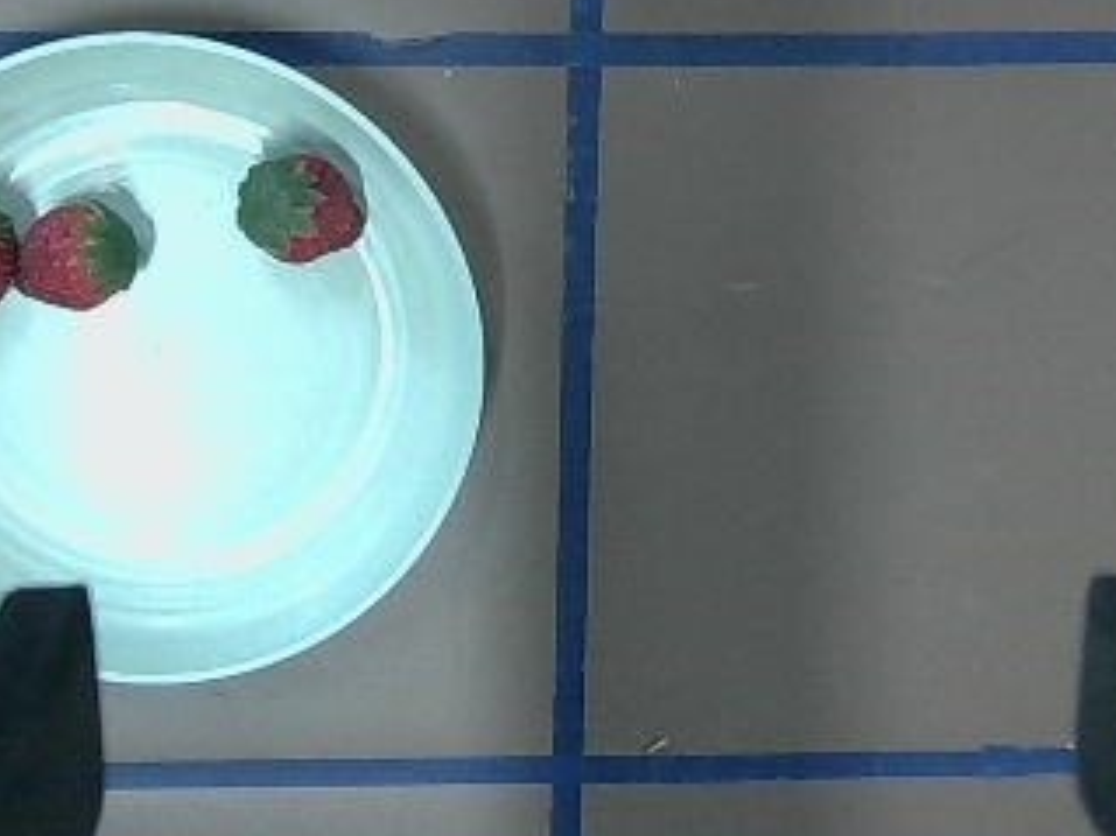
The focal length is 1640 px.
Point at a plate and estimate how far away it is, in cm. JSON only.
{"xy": [225, 449], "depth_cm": 50.3}
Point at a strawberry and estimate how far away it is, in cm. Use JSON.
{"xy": [295, 204], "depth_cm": 46.2}
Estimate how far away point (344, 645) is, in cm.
52.6
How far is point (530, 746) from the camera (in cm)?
53.6
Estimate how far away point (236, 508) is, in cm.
50.6
